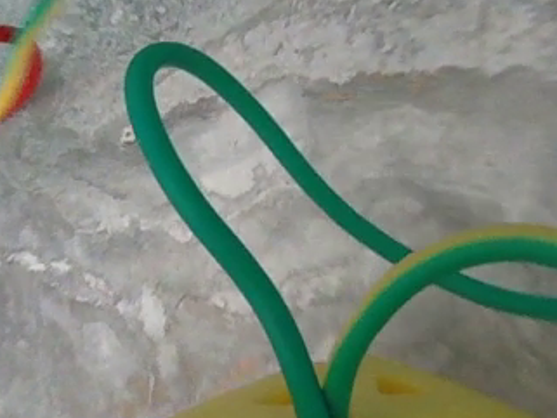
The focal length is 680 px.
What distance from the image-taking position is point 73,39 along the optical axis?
0.446 ft

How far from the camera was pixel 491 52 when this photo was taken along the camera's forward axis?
0.098m

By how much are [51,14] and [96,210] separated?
4.2 centimetres

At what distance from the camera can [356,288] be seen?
0.110 meters

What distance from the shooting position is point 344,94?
0.359 ft

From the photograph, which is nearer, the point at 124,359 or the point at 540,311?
the point at 540,311

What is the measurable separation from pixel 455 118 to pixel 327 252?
0.099ft

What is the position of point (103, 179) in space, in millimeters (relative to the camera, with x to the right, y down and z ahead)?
(-34, -6, 134)

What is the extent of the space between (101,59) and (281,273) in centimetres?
5.6

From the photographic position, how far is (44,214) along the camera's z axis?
14.1 cm

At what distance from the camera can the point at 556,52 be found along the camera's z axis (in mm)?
94

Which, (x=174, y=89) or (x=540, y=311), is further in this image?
(x=174, y=89)

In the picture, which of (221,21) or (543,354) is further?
(221,21)

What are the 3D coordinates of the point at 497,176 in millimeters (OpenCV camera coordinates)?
(33, -5, 99)

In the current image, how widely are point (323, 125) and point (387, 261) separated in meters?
0.024

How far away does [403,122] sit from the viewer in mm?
105

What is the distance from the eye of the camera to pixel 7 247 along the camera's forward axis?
0.147 m
